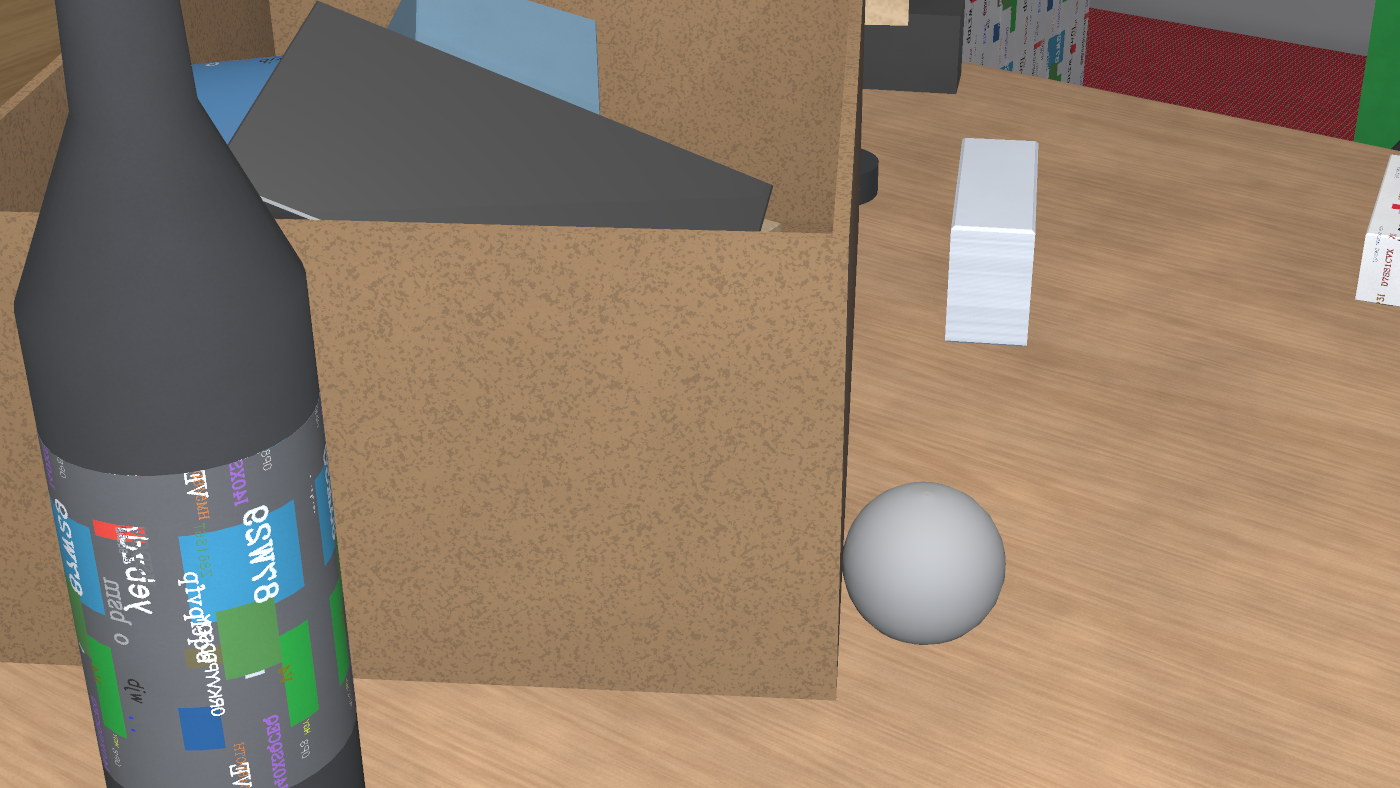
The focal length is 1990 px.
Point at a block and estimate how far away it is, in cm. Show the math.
Position in the image: (992, 243)
Edges: (950, 239), (1034, 244)
Span in the image = √((1034 - 950)² + (244 - 239)²) = 84 px
Actual span ≈ 3.7 cm
Depth = focal length · actual span / span in the image = 1990 · 3.7 / 84 = 87.7 cm
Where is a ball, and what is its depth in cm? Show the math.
Position in the image: (923, 563)
Edges: (866, 506), (981, 621)
Span in the image = √((981 - 866)² + (621 - 506)²) = 163 px
Actual span ≈ 5.6 cm
Depth = focal length · actual span / span in the image = 1990 · 5.6 / 163 = 68.4 cm
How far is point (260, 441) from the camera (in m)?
0.525
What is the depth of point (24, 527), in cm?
67.0
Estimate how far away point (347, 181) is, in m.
0.646
